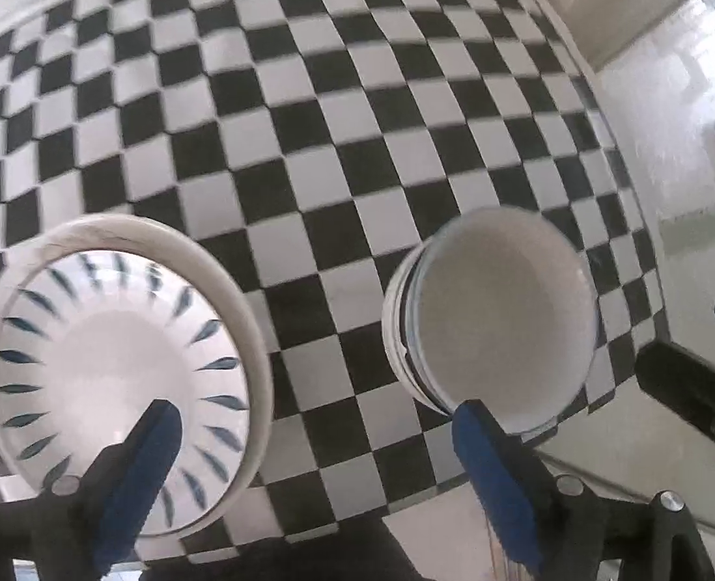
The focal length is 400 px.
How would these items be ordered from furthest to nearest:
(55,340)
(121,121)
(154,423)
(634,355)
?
1. (634,355)
2. (121,121)
3. (55,340)
4. (154,423)

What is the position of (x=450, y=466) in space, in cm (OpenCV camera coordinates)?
(7.4, 13.3, 28.2)

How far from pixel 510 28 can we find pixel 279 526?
502mm

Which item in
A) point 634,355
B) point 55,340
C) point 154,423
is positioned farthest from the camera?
point 634,355

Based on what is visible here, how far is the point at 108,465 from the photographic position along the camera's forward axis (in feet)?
0.236

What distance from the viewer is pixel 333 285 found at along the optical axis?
0.274 m

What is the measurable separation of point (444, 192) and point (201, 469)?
10.24 inches

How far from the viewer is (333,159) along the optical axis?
28.1cm

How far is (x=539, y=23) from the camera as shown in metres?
0.347

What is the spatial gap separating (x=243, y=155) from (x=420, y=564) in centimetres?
118.1

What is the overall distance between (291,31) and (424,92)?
0.122 m

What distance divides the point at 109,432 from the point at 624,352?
1.441ft

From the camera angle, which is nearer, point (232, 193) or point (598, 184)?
point (232, 193)

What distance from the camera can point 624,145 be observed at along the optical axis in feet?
1.140

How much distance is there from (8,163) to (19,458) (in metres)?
0.236

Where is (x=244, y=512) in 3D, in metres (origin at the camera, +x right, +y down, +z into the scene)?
(-0.078, 0.161, 0.252)

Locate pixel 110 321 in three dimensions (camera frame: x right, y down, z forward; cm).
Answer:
(-15.9, 2.0, 22.5)

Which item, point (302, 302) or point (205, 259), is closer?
point (205, 259)

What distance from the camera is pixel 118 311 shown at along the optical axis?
0.742 ft

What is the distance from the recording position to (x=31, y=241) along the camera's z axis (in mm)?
229

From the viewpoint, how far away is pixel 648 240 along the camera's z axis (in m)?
0.340

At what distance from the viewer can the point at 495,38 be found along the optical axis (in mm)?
327

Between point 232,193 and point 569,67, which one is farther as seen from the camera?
point 569,67
